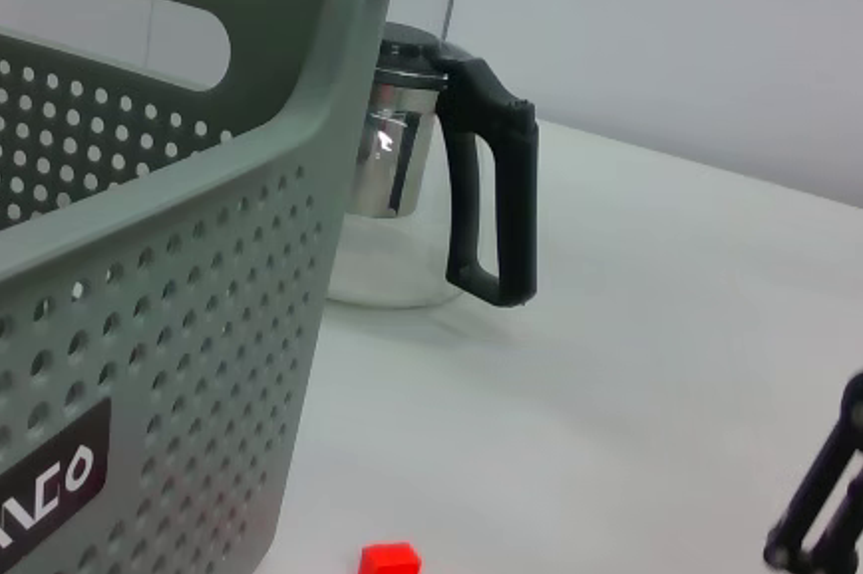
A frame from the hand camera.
Length of the black handle (longest side)?

Roughly 0.107 m at its longest.

Could you figure out which of the small red block at x=392, y=565 and the black handle is farther away?

My answer is the black handle.

